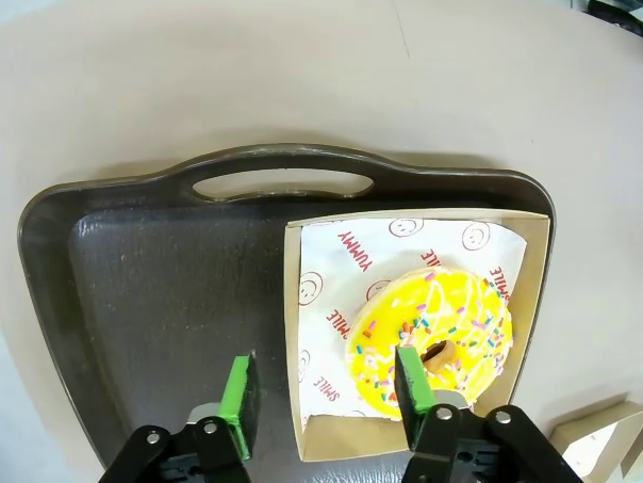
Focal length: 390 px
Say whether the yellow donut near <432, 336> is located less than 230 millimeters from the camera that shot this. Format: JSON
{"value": true}
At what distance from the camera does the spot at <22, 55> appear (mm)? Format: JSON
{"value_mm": 153}
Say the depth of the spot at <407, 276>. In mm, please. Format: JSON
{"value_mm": 185}
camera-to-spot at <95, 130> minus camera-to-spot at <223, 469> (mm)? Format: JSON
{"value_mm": 94}
